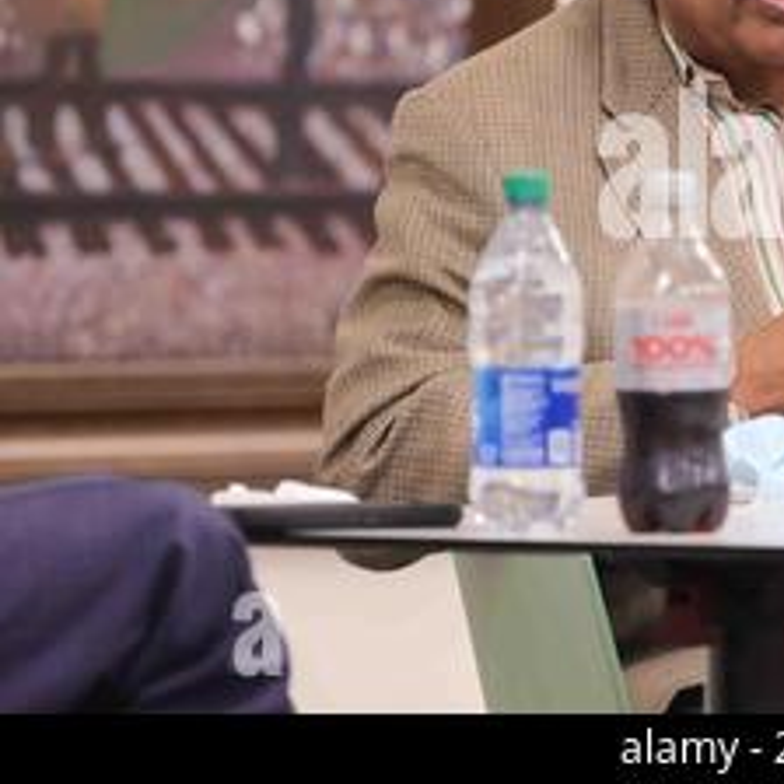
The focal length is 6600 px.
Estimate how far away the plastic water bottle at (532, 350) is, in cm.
494.9
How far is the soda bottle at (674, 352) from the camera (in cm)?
485.9
